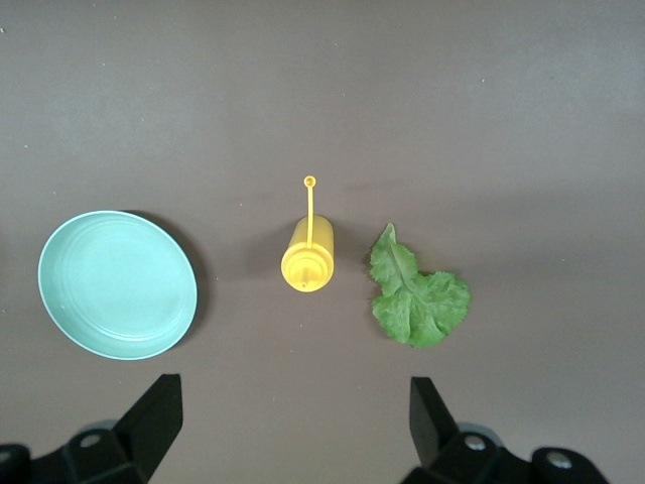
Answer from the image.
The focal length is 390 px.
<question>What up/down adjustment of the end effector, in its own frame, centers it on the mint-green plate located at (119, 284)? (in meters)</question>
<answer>0.033 meters down</answer>
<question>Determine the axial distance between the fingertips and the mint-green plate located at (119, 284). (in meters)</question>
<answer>0.339 meters</answer>
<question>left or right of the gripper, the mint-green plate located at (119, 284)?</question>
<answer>left</answer>
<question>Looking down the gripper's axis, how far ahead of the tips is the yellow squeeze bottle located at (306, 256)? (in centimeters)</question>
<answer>18.0 centimeters</answer>
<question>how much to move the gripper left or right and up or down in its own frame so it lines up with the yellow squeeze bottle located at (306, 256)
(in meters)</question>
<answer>0.003 meters left, then 0.028 meters up</answer>
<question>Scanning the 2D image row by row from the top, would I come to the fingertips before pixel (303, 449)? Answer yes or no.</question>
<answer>yes</answer>
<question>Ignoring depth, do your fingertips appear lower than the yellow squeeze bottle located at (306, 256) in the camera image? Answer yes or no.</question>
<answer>yes</answer>
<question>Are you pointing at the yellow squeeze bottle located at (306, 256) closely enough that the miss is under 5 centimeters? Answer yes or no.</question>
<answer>yes</answer>
